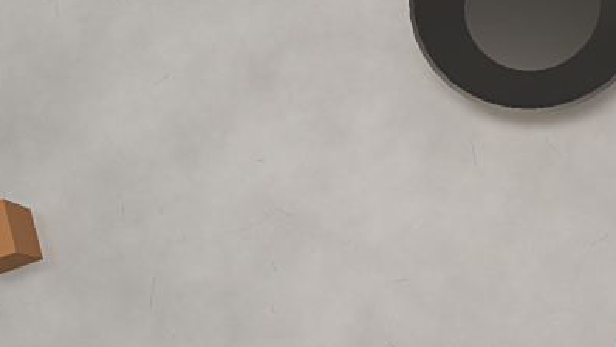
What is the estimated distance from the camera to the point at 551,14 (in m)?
0.63

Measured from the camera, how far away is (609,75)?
0.59 metres

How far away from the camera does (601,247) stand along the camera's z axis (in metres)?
0.59

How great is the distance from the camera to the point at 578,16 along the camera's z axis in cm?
62.2

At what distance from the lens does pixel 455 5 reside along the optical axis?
63.7cm
